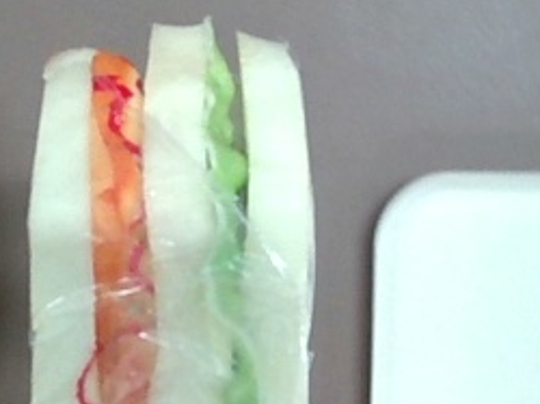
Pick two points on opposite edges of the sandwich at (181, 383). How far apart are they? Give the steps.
Actual size ≈ 3.9 cm
Edges: (33, 383), (305, 383)
Size in the image = 305 - 33 = 272 px
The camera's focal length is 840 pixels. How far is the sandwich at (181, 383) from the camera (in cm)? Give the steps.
Distance = focal length * actual size / size in the image = 840 * 3.9 / 272 = 12.0 cm
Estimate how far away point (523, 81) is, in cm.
38.3
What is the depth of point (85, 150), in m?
0.135
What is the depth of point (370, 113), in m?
0.385
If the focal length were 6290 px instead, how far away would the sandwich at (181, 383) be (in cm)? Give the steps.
Distance = focal length * actual size / size in the image = 6290 * 3.9 / 272 = 90.2 cm
